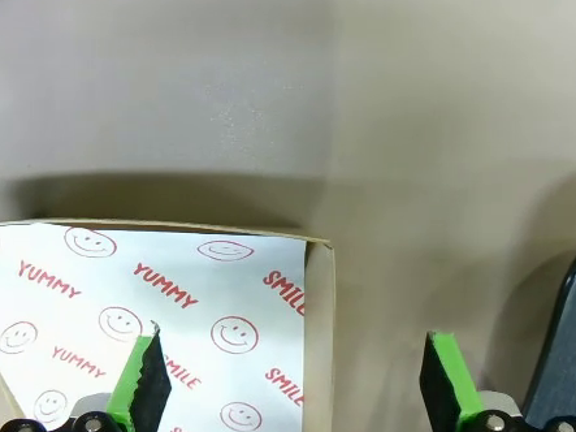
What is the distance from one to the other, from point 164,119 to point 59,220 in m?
0.047

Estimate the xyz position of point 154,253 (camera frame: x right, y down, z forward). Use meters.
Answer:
(-0.044, 0.012, 0.151)

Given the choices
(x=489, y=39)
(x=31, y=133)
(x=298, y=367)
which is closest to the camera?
(x=489, y=39)

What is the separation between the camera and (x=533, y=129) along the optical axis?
0.133 metres

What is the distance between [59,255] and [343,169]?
10.0 cm

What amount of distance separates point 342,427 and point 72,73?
0.170 meters

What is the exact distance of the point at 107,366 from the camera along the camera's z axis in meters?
0.181

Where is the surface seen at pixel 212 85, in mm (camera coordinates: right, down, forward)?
(-23, -40, 138)

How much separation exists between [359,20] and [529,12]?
0.053m

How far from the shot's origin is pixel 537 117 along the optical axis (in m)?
0.132

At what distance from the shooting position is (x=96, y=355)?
0.585ft

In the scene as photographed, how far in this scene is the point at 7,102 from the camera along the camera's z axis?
5.77 inches

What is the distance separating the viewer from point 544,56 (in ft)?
0.409

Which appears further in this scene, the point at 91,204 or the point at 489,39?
the point at 91,204

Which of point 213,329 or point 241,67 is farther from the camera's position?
point 213,329

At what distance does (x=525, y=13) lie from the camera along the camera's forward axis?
4.76 inches

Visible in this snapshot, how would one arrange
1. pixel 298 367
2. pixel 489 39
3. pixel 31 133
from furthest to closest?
pixel 298 367
pixel 31 133
pixel 489 39

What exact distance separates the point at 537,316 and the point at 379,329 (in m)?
0.061

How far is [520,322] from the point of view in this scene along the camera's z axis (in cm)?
15.8

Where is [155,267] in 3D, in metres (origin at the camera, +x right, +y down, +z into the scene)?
(-0.045, 0.017, 0.156)

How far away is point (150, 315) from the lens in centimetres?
16.8

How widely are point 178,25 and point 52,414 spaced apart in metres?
0.172

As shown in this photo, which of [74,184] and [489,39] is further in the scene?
[74,184]
